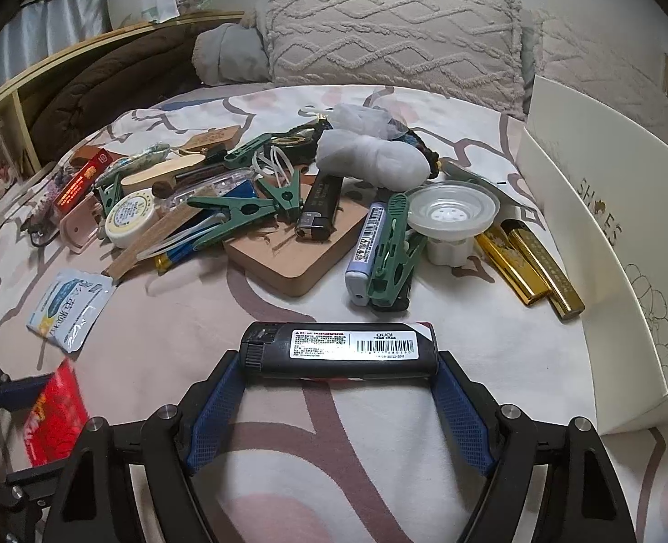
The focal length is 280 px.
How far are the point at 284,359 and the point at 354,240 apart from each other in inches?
3.26

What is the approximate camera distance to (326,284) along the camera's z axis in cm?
14.5

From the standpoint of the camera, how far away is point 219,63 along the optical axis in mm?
636

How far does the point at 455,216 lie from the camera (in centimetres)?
13.5

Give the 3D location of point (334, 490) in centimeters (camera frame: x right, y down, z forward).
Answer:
(0.0, 7.6, 7.6)

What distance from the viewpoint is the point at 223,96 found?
1.968 feet

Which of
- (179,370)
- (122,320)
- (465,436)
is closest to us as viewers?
(465,436)

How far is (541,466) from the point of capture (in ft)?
0.227

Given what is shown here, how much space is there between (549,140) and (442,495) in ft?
0.916

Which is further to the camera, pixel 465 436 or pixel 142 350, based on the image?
pixel 142 350

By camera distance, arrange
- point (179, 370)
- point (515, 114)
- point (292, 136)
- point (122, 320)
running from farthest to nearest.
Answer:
point (515, 114) → point (292, 136) → point (122, 320) → point (179, 370)

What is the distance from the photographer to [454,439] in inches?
3.39

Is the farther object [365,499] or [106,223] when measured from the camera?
[106,223]

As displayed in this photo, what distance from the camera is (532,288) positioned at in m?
0.126

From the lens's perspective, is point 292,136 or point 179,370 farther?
point 292,136

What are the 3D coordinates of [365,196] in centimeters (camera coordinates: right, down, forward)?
(2.1, -4.9, 18.0)

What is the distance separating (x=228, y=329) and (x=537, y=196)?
0.900 feet

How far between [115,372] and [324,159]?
0.174 m

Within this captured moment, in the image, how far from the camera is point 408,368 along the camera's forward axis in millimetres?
100

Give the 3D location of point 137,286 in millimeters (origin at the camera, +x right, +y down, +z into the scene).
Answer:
(-129, 9, 151)

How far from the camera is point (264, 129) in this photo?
1.068ft

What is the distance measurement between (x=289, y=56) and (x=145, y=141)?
42.2 centimetres

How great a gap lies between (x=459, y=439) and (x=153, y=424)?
99mm
